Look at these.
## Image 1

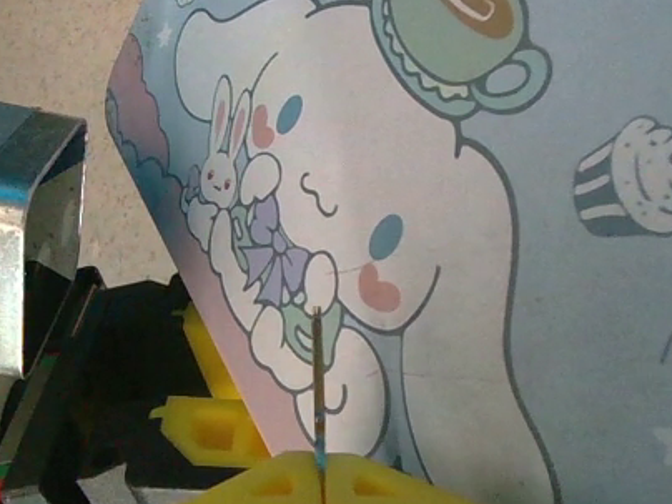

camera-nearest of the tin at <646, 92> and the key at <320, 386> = tin
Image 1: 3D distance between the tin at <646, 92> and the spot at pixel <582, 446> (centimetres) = 4.3
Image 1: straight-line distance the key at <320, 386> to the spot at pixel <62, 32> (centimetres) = 37.0
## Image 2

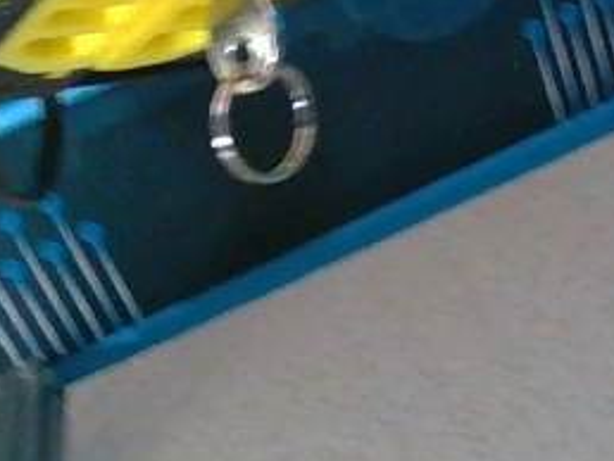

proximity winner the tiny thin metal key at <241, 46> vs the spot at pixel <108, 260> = tiny thin metal key at <241, 46>
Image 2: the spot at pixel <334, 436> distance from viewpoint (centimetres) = 59.1
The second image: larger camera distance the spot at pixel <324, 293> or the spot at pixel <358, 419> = spot at pixel <324, 293>
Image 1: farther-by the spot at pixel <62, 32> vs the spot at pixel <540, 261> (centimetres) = 31.2
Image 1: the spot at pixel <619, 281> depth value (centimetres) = 7.7
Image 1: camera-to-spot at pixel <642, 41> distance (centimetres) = 7.7
